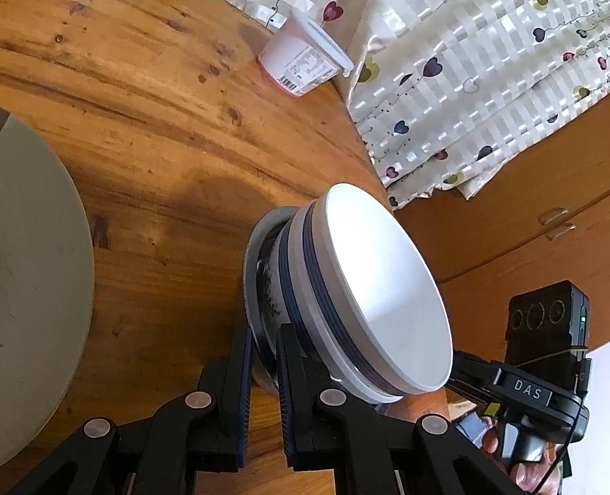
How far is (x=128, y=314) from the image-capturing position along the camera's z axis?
0.137m

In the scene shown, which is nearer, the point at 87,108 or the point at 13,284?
the point at 13,284

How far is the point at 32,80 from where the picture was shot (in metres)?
0.130

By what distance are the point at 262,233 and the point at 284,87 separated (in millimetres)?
327

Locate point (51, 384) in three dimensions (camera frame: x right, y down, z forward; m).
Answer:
(-0.079, 0.044, 0.074)

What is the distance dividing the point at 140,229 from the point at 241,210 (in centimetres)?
8.6

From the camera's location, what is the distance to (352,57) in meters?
0.560

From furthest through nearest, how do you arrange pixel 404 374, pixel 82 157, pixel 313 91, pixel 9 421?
pixel 313 91, pixel 82 157, pixel 404 374, pixel 9 421

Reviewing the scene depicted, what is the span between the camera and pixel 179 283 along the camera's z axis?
16.8 cm

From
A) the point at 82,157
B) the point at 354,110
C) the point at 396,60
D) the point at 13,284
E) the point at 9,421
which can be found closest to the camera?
the point at 9,421

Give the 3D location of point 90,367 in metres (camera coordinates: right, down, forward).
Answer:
(-0.090, 0.052, 0.112)

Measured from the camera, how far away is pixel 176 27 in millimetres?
281

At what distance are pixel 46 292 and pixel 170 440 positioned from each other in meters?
0.071

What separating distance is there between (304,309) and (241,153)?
0.615 feet

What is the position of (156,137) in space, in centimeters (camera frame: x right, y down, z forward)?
(-9.9, -7.6, 19.7)

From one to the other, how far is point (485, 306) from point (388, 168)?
550 mm

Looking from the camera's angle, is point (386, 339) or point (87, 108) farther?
point (87, 108)

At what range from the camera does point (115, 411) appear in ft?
0.364

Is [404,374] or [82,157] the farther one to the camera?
[82,157]

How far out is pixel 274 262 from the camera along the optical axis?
0.435ft

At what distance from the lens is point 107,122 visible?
0.168m

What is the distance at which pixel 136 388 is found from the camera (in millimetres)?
124

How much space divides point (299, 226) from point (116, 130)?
136 millimetres
